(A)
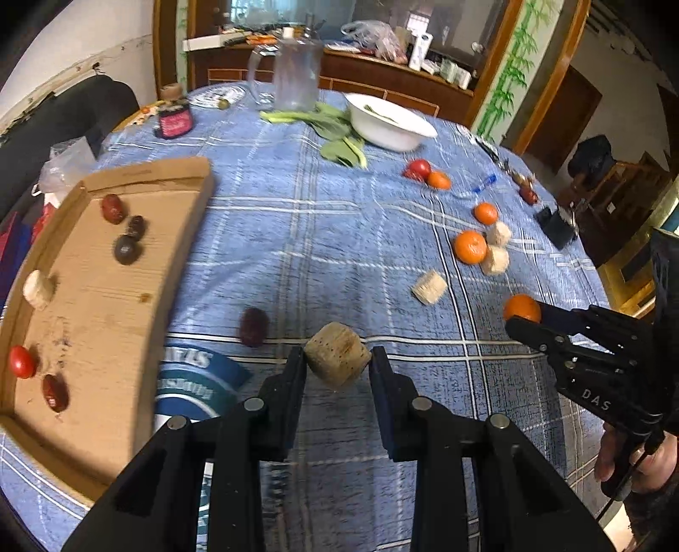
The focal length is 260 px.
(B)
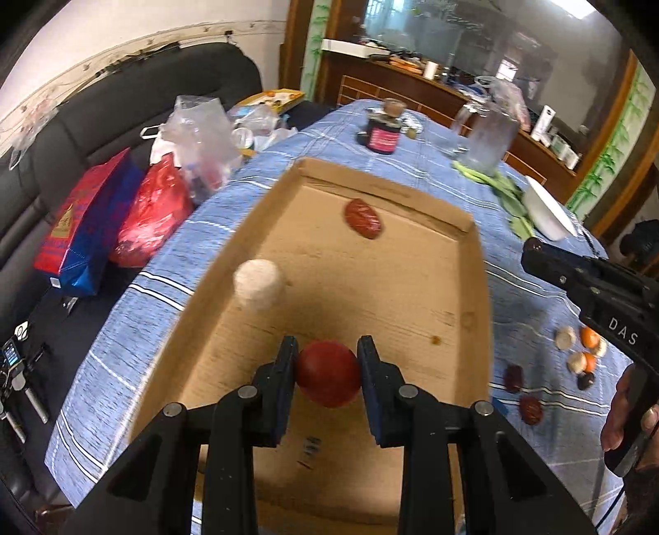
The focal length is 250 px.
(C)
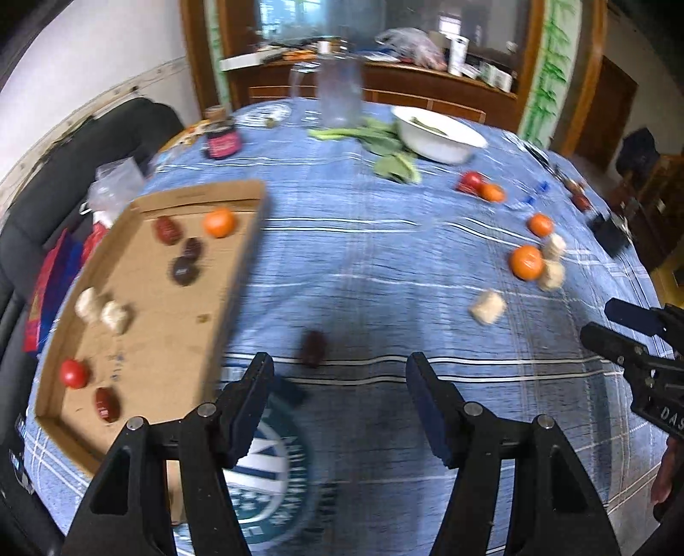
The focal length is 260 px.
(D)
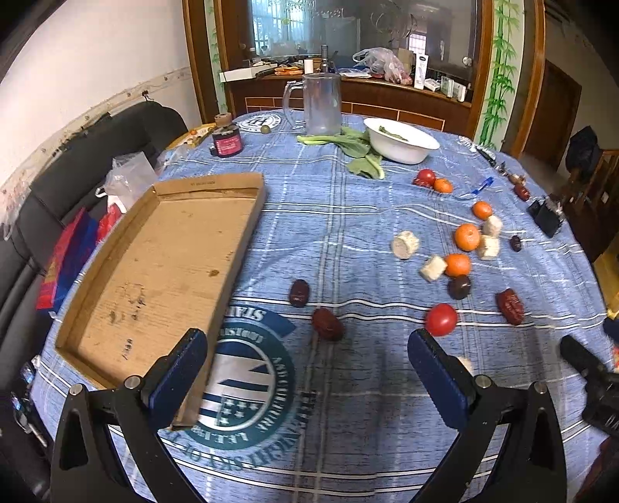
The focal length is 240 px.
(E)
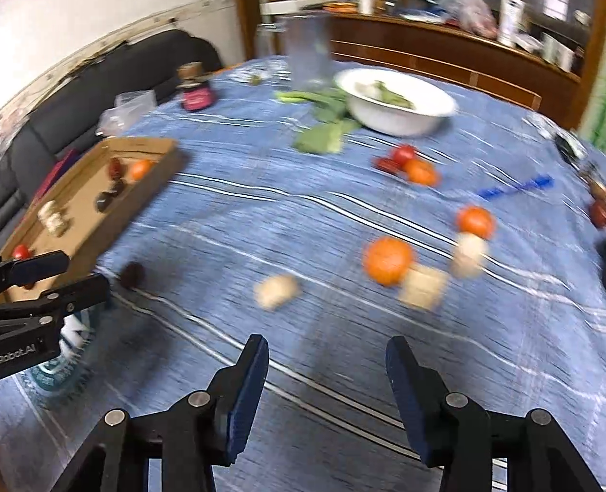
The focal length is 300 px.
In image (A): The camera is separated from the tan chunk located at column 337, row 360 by 10.4 centimetres.
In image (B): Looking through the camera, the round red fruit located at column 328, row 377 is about 9.5 centimetres away.
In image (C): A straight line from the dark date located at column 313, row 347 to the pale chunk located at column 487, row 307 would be 13.7 centimetres long.
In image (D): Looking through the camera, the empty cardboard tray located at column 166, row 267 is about 24.7 centimetres away.
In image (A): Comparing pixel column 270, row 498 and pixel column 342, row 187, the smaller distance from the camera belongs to pixel column 270, row 498.
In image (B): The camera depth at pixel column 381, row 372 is 8.7 centimetres.
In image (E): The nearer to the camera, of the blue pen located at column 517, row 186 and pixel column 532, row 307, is pixel column 532, row 307.
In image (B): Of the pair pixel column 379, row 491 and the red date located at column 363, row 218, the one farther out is the red date located at column 363, row 218.
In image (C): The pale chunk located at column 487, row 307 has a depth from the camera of 18.3 centimetres.
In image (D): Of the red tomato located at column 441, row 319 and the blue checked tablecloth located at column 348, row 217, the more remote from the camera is the blue checked tablecloth.
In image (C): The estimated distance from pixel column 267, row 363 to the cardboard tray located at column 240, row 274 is 11.5 centimetres.
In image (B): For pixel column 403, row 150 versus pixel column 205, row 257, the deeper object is pixel column 403, row 150.
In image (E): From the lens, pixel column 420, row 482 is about 12.1 centimetres away.
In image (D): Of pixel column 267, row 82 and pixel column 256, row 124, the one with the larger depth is pixel column 267, row 82.
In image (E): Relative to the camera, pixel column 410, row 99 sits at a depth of 35.7 centimetres.
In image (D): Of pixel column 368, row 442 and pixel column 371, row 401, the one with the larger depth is pixel column 371, row 401.
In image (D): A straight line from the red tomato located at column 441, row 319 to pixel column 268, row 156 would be 38.7 centimetres long.
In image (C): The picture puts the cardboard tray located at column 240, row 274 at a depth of 19.9 centimetres.
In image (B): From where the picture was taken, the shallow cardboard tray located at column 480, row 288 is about 19.8 centimetres away.
